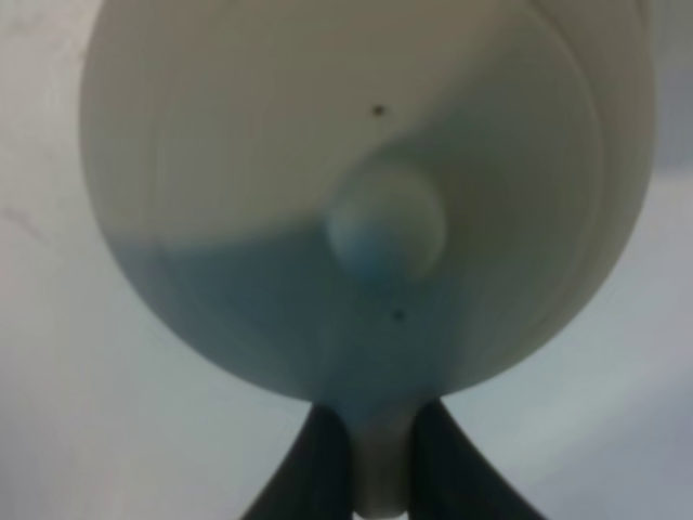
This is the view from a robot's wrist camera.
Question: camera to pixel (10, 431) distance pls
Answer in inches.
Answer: Around 8.6 inches.

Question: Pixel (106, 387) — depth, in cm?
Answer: It's about 21.0 centimetres away.

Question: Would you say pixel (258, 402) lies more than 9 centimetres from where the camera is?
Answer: yes

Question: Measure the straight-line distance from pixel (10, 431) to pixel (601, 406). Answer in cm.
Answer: The distance is about 19.5 centimetres.

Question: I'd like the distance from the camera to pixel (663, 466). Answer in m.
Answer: That's 0.235 metres.

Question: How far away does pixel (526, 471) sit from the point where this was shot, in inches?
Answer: I'd say 9.3 inches.

